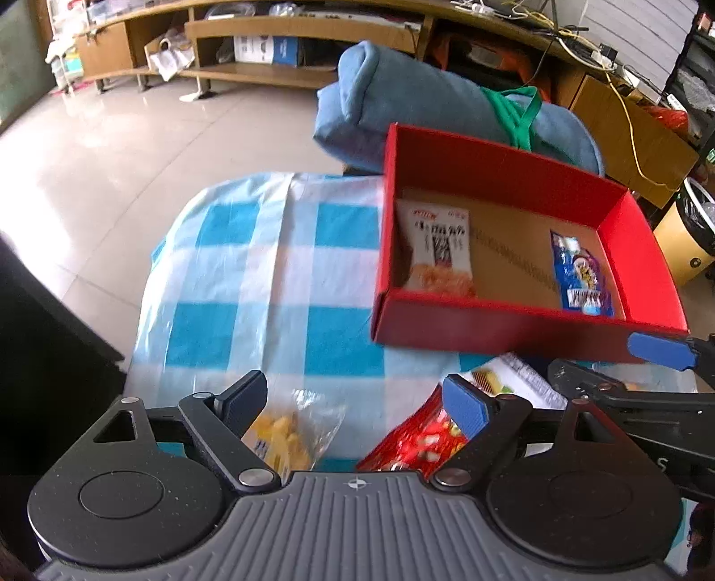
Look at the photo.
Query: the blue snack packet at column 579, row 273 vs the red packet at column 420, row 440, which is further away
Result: The blue snack packet.
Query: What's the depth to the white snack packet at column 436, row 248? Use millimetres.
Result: 261 mm.
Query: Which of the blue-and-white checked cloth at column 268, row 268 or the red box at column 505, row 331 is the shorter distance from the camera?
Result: The red box.
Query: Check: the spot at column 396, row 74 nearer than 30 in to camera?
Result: Yes.
